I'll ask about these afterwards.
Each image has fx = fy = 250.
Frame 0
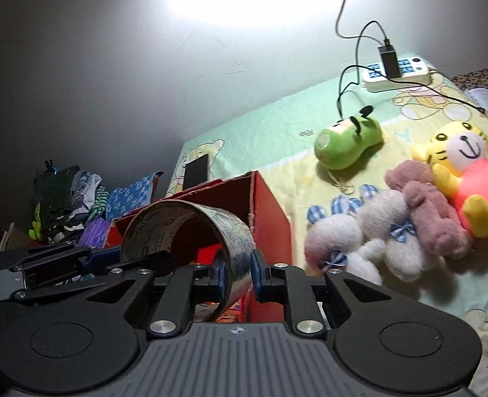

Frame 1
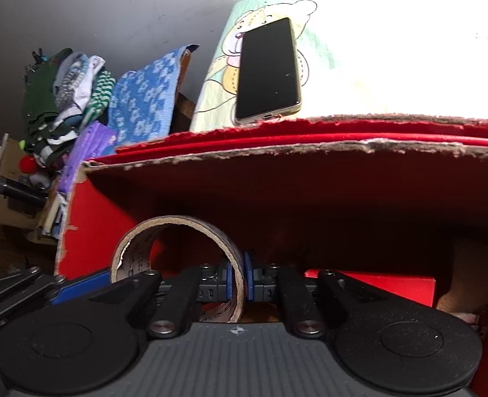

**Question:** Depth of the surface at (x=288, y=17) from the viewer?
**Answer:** About 0.254 m

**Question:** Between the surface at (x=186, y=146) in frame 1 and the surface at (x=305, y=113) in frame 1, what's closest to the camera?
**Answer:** The surface at (x=186, y=146) in frame 1

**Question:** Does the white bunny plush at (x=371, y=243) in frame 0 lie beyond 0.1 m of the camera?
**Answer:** Yep

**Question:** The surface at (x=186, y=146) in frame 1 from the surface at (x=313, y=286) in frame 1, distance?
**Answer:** About 0.070 m

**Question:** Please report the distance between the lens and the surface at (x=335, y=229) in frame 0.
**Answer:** About 0.265 m

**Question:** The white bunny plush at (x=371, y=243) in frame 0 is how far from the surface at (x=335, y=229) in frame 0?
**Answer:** About 0.045 m

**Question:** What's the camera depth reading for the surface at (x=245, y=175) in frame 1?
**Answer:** About 0.102 m

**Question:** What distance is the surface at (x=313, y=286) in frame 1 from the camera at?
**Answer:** About 0.084 m

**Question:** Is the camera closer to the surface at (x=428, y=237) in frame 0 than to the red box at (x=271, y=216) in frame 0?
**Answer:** Yep

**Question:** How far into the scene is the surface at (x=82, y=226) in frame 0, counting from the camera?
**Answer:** About 0.651 m

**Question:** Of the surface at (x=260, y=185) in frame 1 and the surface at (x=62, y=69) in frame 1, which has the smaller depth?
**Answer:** The surface at (x=260, y=185) in frame 1

